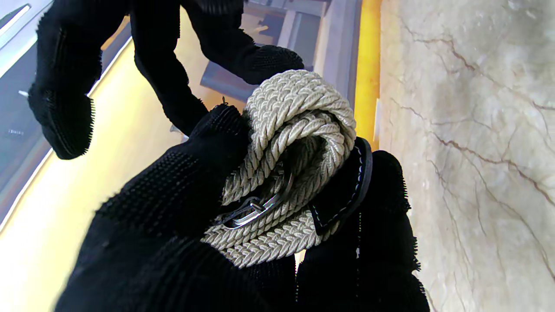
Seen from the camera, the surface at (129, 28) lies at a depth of 59.6 cm.
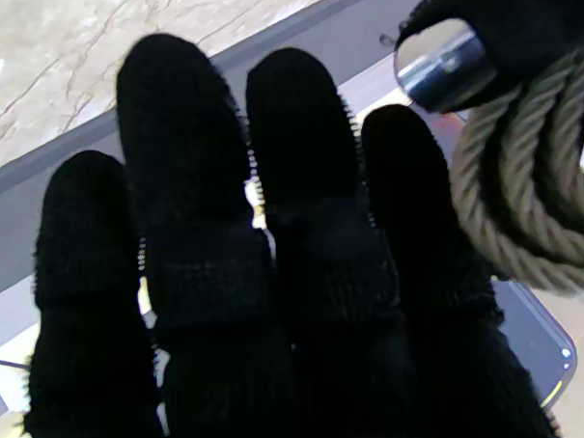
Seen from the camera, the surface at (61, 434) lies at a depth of 9.8 cm.
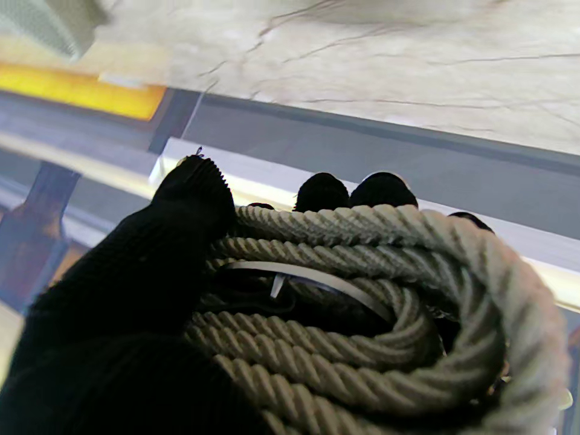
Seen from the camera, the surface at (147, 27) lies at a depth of 36.5 cm.
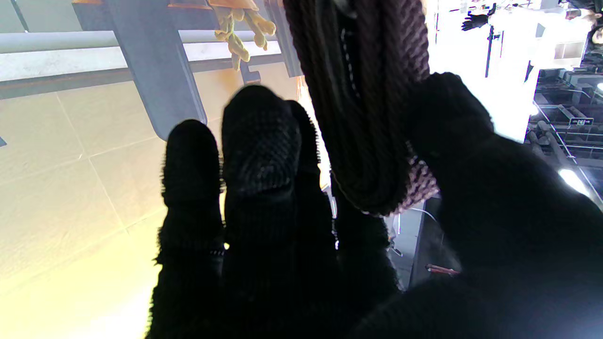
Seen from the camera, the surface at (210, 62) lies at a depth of 43.0 cm.
